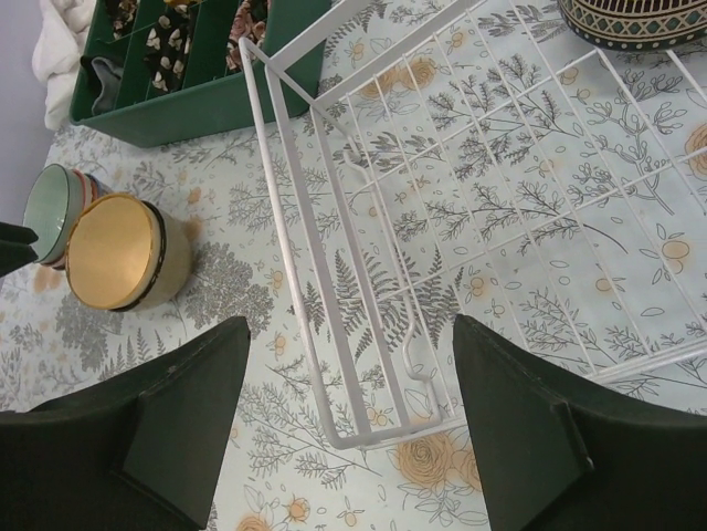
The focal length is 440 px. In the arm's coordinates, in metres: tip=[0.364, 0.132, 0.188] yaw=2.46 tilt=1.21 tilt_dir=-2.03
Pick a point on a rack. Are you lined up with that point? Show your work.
Rack: at (570, 260)
Spot straight below the gripper: (480, 359)
Offset right in the image ≈ 0.063 m
Offset up in the image ≈ 0.060 m
Image right, in the arm's axes = (cos(yaw), sin(yaw)) = (cos(2.46), sin(2.46)) = (-0.777, 0.630)
Image up, in the arm's axes = (-sin(yaw), cos(yaw)) = (-0.630, -0.777)
Move = offset right × image right + offset up × image up = 0.063 × (-0.777, 0.630) + 0.060 × (-0.630, -0.777) = (-0.087, -0.007) m
Target = tip + move = (0.364, 0.132) + (-0.087, -0.007) = (0.277, 0.125) m
Length of the move = √((-0.087)² + (-0.007)²) = 0.087 m
Lined up (within 0.02 m)? 0.087 ≥ 0.02, so no
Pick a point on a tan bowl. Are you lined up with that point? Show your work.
Tan bowl: at (128, 251)
Spot straight below the gripper: (480, 359)
Offset right in the image ≈ -0.291 m
Offset up in the image ≈ 0.100 m
Image right, in the arm's axes = (cos(yaw), sin(yaw)) = (cos(2.46), sin(2.46)) = (-0.777, 0.630)
Image up, in the arm's axes = (-sin(yaw), cos(yaw)) = (-0.630, -0.777)
Move = offset right × image right + offset up × image up = -0.291 × (-0.777, 0.630) + 0.100 × (-0.630, -0.777) = (0.163, -0.261) m
Target = tip + move = (0.364, 0.132) + (0.163, -0.261) = (0.527, -0.129) m
Length of the move = √(0.163² + (-0.261)²) = 0.308 m
Lined up (within 0.02 m)? 0.308 ≥ 0.02, so no
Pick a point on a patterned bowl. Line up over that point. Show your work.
Patterned bowl: at (614, 24)
Spot straight below the gripper: (480, 359)
Offset right in the image ≈ 0.103 m
Offset up in the image ≈ 0.166 m
Image right, in the arm's axes = (cos(yaw), sin(yaw)) = (cos(2.46), sin(2.46)) = (-0.777, 0.630)
Image up, in the arm's axes = (-sin(yaw), cos(yaw)) = (-0.630, -0.777)
Move = offset right × image right + offset up × image up = 0.103 × (-0.777, 0.630) + 0.166 × (-0.630, -0.777) = (-0.185, -0.064) m
Target = tip + move = (0.364, 0.132) + (-0.185, -0.064) = (0.179, 0.068) m
Length of the move = √((-0.185)² + (-0.064)²) = 0.196 m
Lined up before moving (within 0.02 m)? 0.196 ≥ 0.02, so no
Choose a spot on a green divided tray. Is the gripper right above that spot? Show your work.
Green divided tray: at (212, 104)
Spot straight below the gripper: (480, 359)
Offset right in the image ≈ -0.217 m
Offset up in the image ≈ 0.239 m
Image right, in the arm's axes = (cos(yaw), sin(yaw)) = (cos(2.46), sin(2.46)) = (-0.777, 0.630)
Image up, in the arm's axes = (-sin(yaw), cos(yaw)) = (-0.630, -0.777)
Move = offset right × image right + offset up × image up = -0.217 × (-0.777, 0.630) + 0.239 × (-0.630, -0.777) = (0.018, -0.322) m
Target = tip + move = (0.364, 0.132) + (0.018, -0.322) = (0.382, -0.190) m
Length of the move = √(0.018² + (-0.322)²) = 0.323 m
Lined up (within 0.02 m)? 0.323 ≥ 0.02, so no
